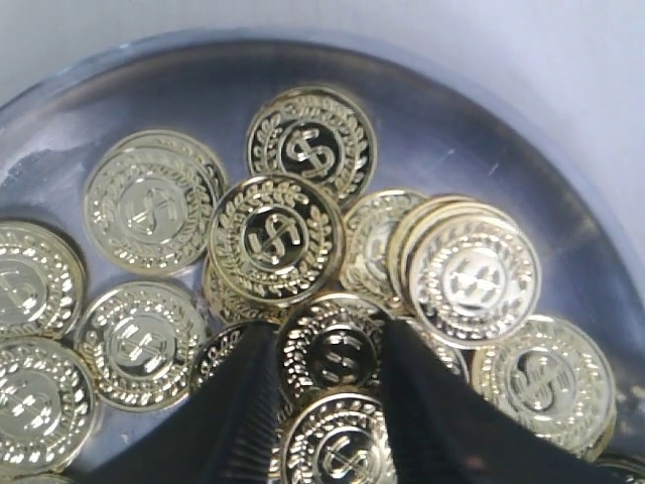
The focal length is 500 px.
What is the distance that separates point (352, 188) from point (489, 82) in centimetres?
4.9

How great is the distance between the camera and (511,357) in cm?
12.4

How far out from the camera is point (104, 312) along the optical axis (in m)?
0.128

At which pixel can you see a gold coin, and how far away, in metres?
[338, 347], 0.122 metres

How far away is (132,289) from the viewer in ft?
0.419

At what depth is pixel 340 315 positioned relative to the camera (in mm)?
123

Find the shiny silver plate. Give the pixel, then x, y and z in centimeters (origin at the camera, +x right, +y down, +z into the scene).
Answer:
(91, 81), at (-5.8, -3.5, 12.6)

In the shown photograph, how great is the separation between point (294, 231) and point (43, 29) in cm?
8.7

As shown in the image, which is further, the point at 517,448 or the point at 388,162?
the point at 388,162

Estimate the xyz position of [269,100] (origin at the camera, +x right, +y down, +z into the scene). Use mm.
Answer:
(-13, -32, 129)

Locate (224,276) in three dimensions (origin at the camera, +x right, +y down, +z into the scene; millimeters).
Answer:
(-24, 14, 125)

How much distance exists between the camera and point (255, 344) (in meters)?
0.104

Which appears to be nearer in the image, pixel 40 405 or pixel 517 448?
pixel 517 448

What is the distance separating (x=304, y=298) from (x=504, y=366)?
0.171 ft

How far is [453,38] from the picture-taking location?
137 mm

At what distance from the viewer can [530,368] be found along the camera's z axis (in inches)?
4.88

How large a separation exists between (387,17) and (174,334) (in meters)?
0.102

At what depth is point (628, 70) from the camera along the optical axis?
5.47 inches
